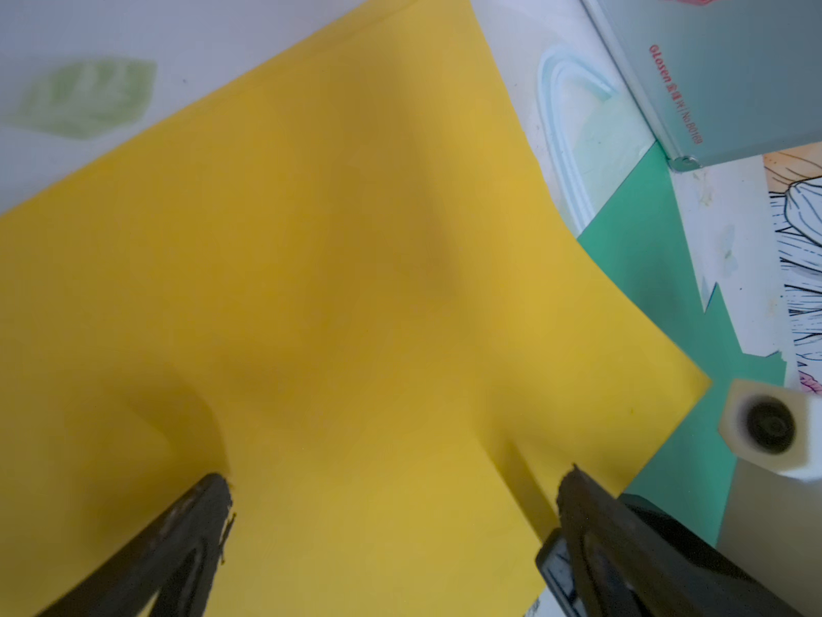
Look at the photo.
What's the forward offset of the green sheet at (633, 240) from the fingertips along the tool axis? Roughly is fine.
Approximately 15cm.
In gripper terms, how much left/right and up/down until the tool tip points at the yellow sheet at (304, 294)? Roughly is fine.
You'd go 3cm to the left and 4cm up.
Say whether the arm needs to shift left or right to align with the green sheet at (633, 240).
It's right for the green sheet at (633, 240).
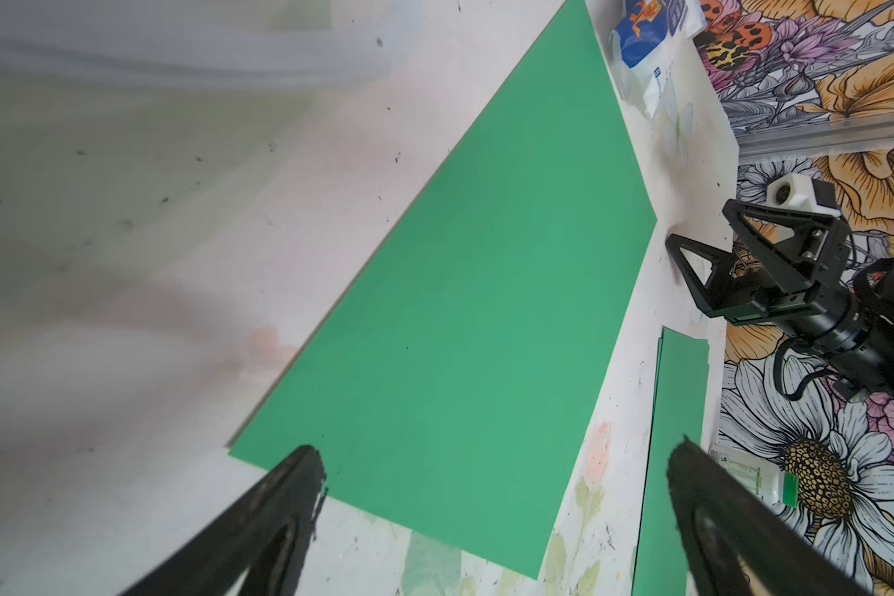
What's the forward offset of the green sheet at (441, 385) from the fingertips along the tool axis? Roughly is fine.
Approximately 6cm.
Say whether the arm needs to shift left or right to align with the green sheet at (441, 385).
It's left for the green sheet at (441, 385).
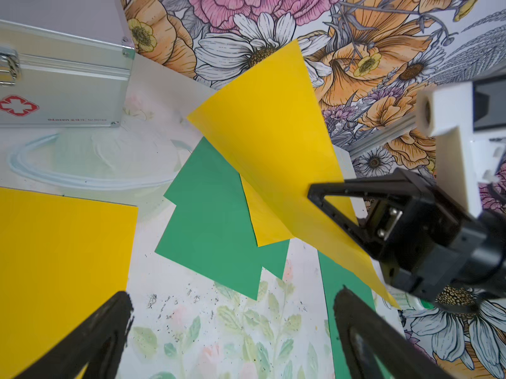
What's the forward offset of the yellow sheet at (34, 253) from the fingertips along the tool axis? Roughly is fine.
Approximately 13cm.
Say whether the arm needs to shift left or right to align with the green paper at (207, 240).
It's left for the green paper at (207, 240).
